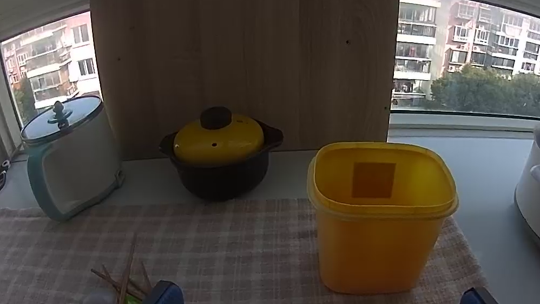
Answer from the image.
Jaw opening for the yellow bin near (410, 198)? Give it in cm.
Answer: 11.8 centimetres
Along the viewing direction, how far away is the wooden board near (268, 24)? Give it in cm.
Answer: 50.3 centimetres
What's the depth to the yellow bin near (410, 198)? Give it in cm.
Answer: 40.0 centimetres
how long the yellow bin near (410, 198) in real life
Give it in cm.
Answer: 17.1 centimetres
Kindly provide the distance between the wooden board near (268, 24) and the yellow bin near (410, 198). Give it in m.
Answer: 0.360 metres
